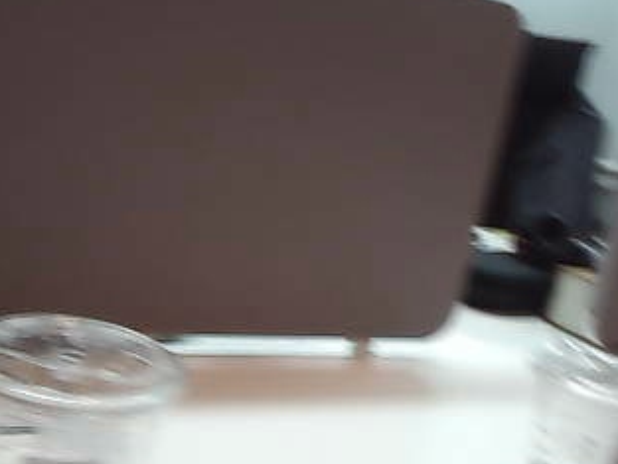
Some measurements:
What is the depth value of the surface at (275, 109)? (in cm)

about 72 cm

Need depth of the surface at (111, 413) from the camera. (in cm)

about 34 cm

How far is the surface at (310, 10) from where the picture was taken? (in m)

about 0.71 m

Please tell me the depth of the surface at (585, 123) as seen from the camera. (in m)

about 2.11 m

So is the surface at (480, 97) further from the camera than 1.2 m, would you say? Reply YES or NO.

NO

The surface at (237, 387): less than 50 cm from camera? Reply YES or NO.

NO

